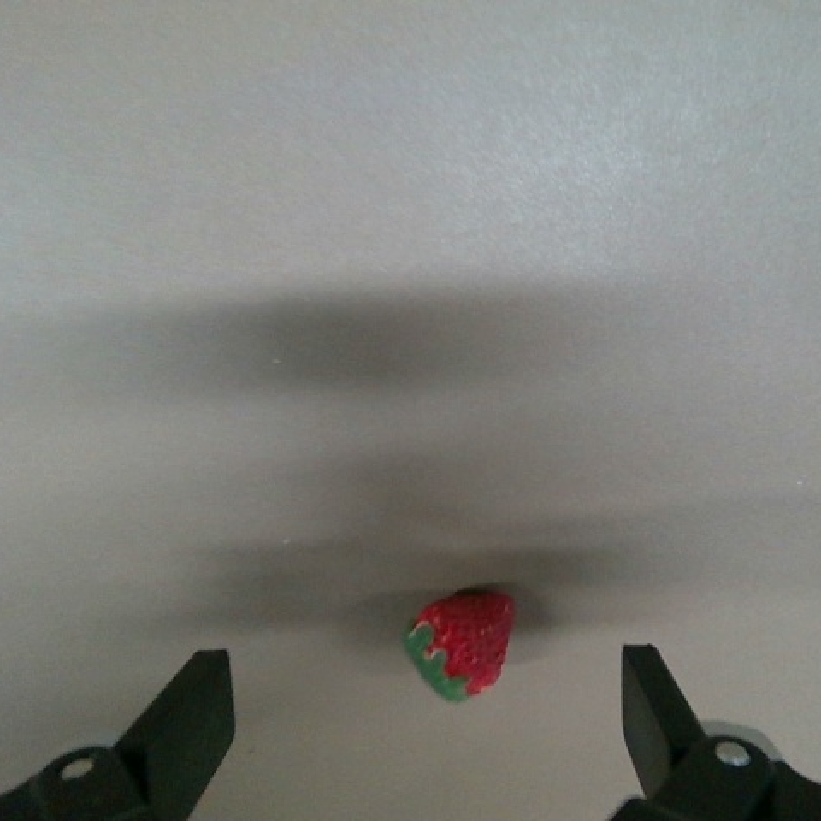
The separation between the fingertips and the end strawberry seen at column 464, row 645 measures four centimetres.
